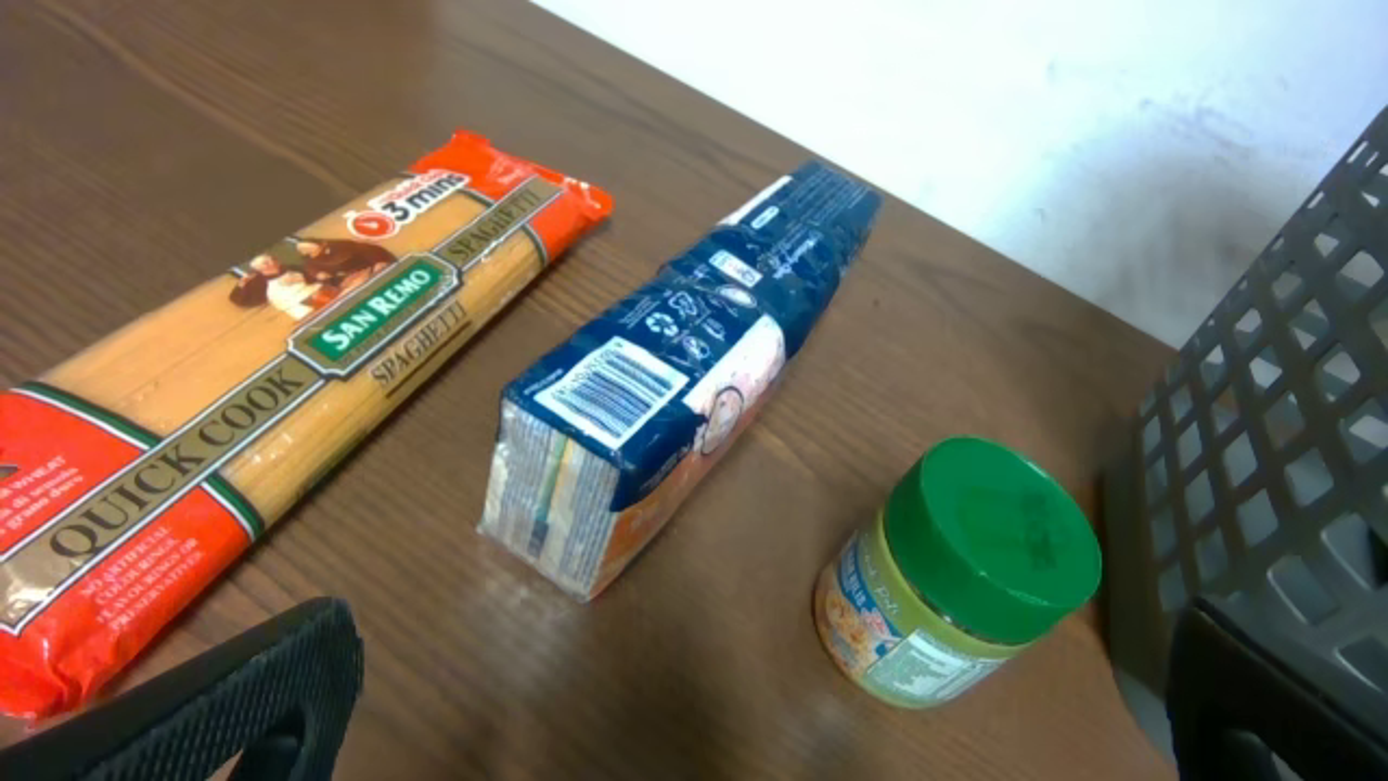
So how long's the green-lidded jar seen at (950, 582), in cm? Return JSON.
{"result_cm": 9.9}
